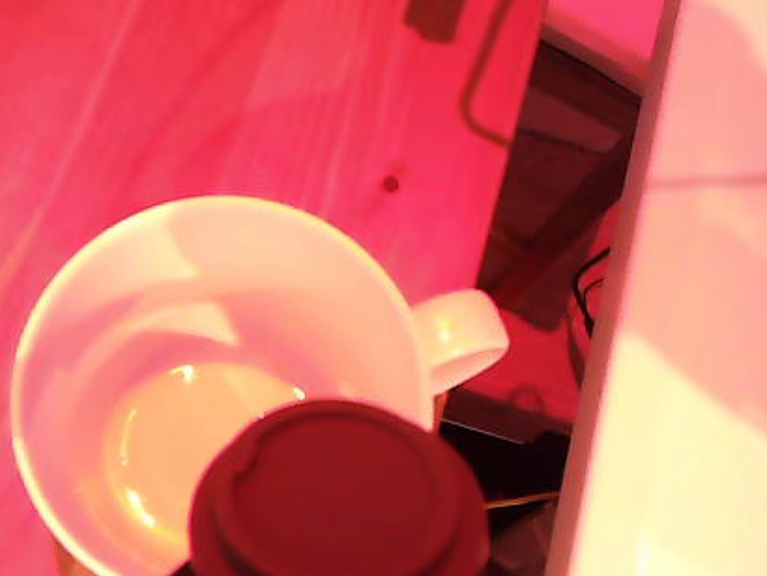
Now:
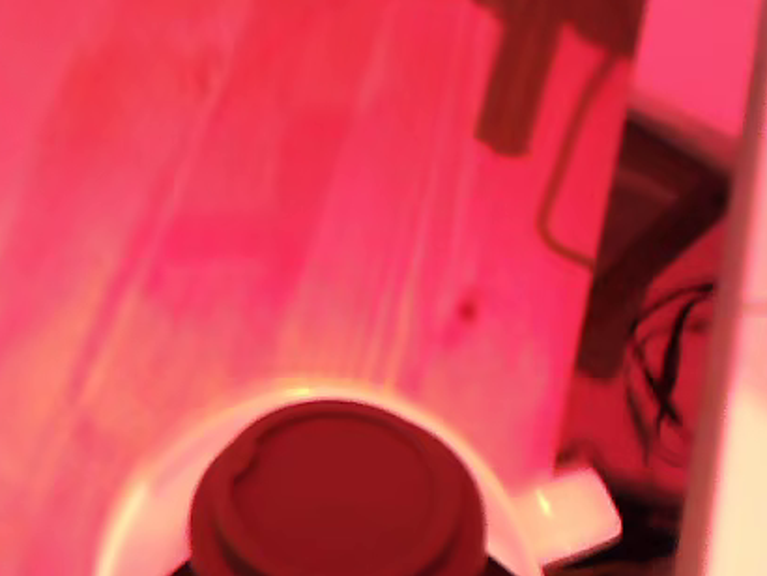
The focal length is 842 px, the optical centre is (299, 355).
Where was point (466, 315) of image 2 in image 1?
[390, 187]
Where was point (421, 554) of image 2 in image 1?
on the gripper
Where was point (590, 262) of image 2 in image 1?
[506, 143]
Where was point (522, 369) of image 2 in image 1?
[440, 238]
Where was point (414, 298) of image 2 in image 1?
[340, 170]
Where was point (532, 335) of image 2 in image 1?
[450, 208]
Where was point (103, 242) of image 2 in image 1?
[38, 107]
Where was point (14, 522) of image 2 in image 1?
out of view
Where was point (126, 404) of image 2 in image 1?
[58, 260]
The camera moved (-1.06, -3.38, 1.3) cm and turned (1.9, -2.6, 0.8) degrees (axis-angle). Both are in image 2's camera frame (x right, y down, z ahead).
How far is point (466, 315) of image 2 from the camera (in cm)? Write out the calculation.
Same point in image 1: (390, 187)
Lens distortion: small
With the camera's turn undone = (390, 187) rotated by (-1.9, 2.6, -0.8) degrees = (426, 213)
Parallax in y = 213 - 315 = -102 px
Pixels from centre = 213 - 355 = -142 px
Depth = (focal length · move down - pixels from centre · move ahead) / parallax = (842 · (-3.38) - (-142) · 1.3) / (-102) = (-2845.96 - (-184.6)) / (-102) = -2661.36 / (-102) = 26.1 cm
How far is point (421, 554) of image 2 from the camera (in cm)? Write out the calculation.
Same point in image 1: it moves with the camera, so can't triangulate
Depth by eye ≈ 8.3 cm
